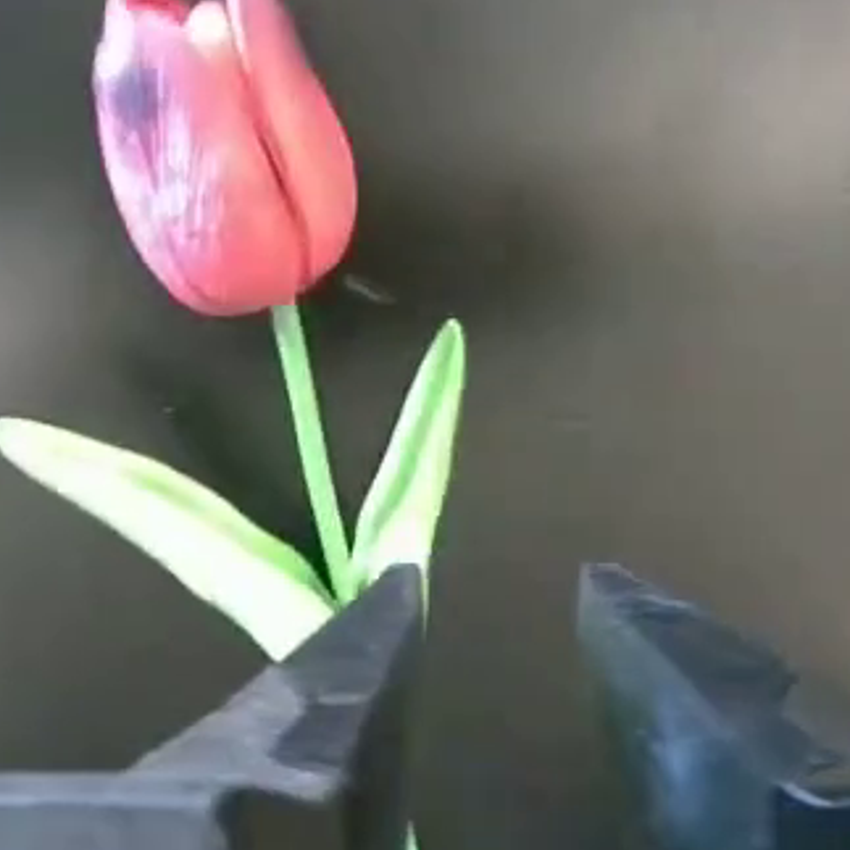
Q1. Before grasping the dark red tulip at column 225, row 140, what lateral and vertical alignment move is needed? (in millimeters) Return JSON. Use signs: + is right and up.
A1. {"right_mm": -36, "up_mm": 55}

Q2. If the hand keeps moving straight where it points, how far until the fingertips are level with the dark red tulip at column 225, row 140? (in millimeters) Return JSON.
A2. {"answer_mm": 20}

